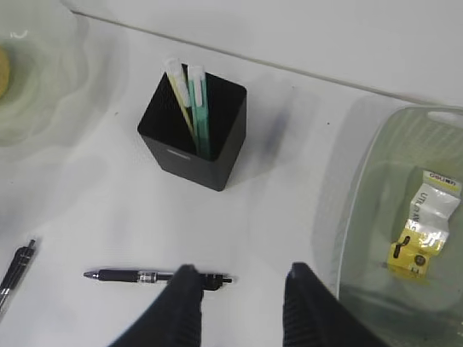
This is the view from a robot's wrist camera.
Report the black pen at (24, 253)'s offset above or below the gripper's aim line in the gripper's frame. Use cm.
Down 16.3 centimeters

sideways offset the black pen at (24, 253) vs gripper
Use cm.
Left 21.2 centimeters

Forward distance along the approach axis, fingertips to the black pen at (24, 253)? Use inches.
10.5 inches

